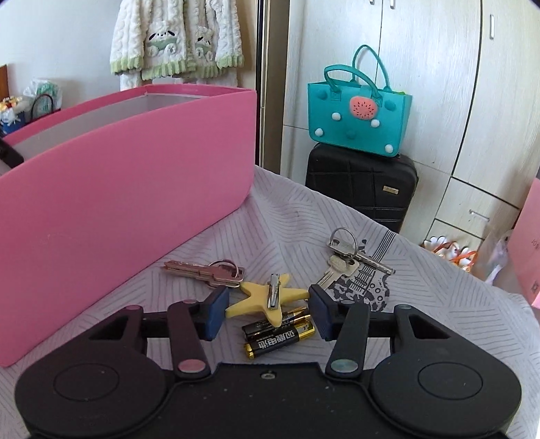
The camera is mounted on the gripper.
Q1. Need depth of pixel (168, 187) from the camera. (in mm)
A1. 173

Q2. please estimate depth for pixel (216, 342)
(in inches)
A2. 5.5

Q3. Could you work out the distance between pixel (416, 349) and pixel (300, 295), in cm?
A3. 8.9

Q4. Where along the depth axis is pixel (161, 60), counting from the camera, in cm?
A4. 78.9

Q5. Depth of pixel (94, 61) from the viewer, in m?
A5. 0.989

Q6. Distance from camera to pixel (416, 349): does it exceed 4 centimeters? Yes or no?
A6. yes

